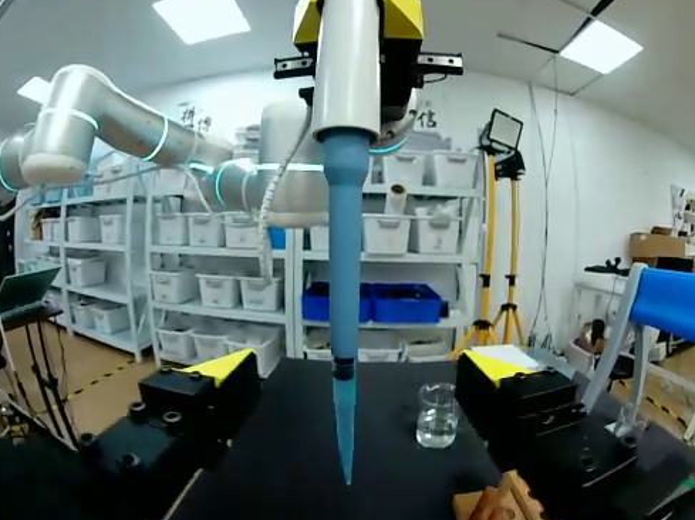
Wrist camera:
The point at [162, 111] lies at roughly 2.371 m from the camera.
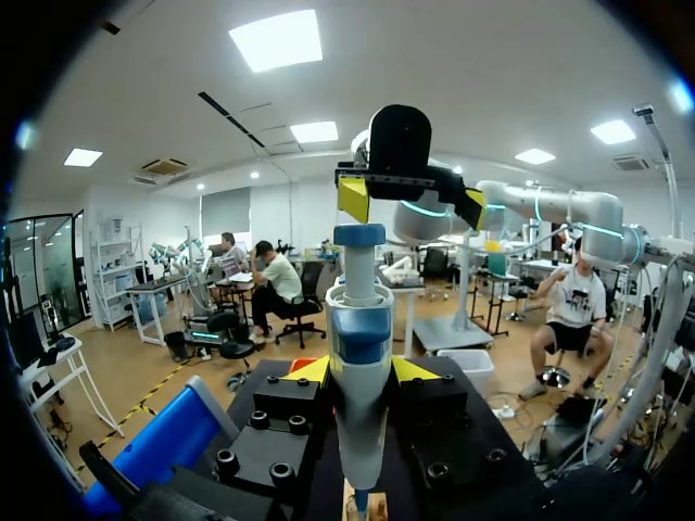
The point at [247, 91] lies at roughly 1.469 m from the camera.
